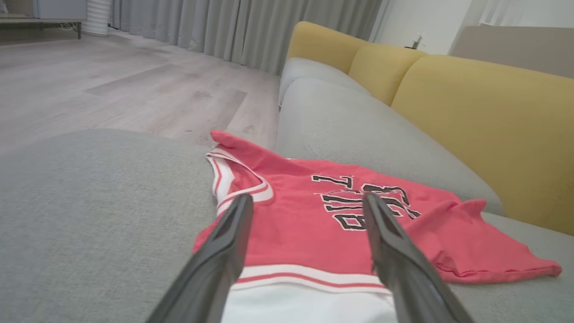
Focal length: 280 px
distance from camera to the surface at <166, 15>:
330.7 centimetres
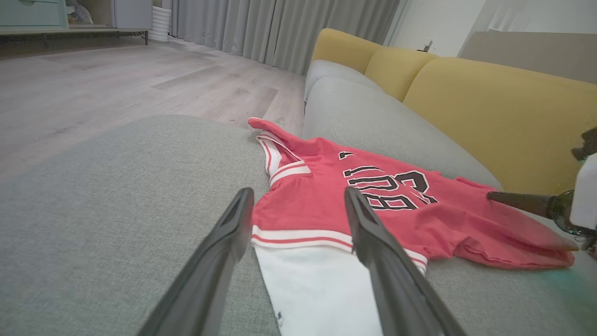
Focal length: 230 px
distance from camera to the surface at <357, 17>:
303.2 centimetres
